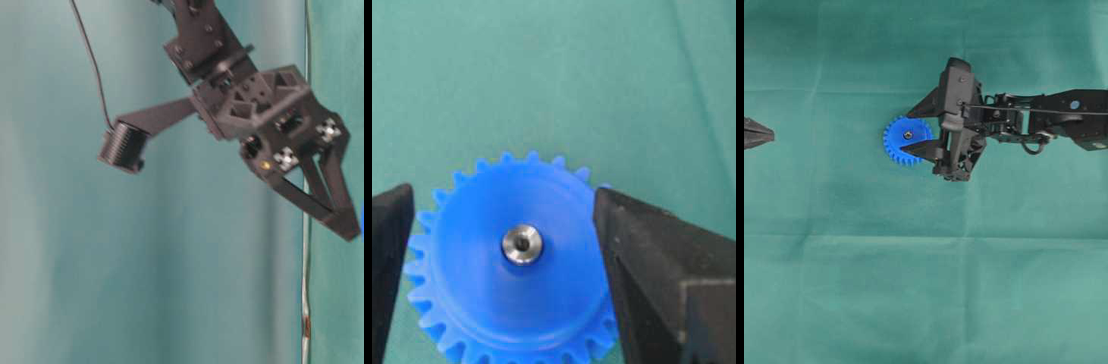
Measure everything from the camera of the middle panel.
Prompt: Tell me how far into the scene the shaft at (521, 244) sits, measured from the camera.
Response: 19.4 cm

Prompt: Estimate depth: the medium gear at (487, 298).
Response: 18.7 cm

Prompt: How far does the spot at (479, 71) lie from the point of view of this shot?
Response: 26.9 cm

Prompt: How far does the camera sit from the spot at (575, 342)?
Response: 18.8 cm

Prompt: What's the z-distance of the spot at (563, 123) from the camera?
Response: 26.1 cm

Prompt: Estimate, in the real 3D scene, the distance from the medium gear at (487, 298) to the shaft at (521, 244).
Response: 2.0 cm

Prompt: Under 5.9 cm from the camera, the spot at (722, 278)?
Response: nope

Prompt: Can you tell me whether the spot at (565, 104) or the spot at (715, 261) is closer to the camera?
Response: the spot at (715, 261)

